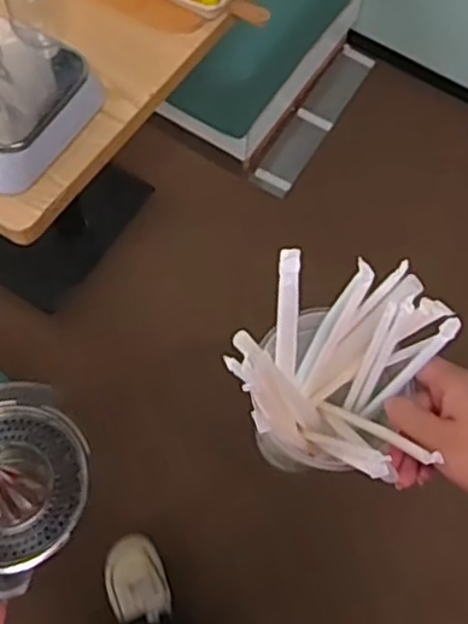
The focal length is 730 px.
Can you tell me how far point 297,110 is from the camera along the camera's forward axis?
1850mm

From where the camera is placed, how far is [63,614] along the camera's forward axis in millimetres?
1384

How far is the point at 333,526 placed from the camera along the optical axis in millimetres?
1466

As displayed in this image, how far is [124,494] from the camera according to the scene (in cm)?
151.6

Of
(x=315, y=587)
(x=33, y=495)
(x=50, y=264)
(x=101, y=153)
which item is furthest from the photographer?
(x=50, y=264)

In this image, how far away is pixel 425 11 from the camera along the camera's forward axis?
2008 mm

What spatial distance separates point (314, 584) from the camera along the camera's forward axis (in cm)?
144.4

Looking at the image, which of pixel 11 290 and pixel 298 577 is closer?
pixel 298 577

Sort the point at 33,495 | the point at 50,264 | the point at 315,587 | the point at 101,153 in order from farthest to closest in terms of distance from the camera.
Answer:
the point at 50,264 > the point at 315,587 > the point at 101,153 > the point at 33,495

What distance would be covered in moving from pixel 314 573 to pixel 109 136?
937 mm

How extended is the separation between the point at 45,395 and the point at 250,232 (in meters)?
1.208

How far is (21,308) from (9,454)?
1.144 metres

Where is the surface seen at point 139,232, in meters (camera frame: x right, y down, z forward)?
(-0.224, -0.189, 1.719)

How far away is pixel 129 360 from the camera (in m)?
1.660

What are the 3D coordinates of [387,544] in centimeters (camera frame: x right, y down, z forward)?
(29.3, 44.3, 143.8)

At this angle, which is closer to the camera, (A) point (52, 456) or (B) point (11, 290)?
(A) point (52, 456)

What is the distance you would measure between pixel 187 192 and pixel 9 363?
573mm

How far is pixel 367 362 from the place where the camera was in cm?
53.8

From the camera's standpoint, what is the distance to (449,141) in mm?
1783

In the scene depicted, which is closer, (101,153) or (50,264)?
(101,153)

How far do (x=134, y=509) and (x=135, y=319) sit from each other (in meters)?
0.429

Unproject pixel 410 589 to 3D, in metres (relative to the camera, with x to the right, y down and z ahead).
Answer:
(0.331, 0.520, 1.419)

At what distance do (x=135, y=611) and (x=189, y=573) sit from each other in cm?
13.8
